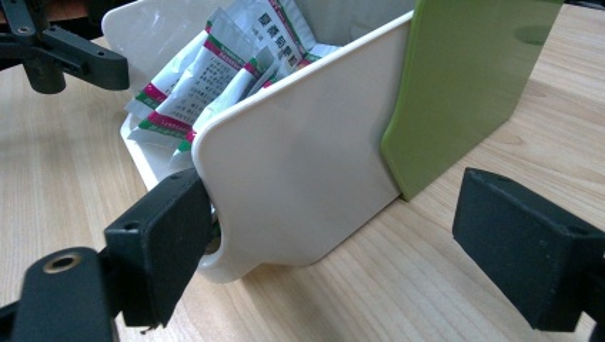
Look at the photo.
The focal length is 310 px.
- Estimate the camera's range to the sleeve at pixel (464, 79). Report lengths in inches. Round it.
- Roughly 6 inches.
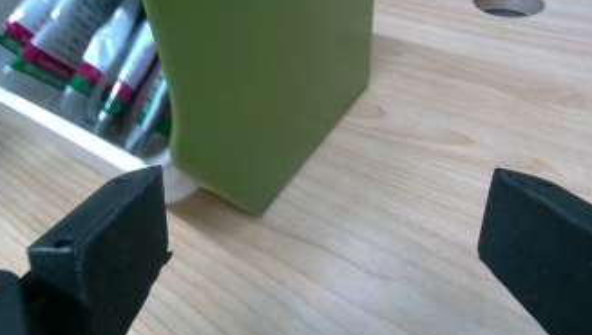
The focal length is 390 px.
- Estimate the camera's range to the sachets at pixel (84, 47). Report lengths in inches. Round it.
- Roughly 7 inches.
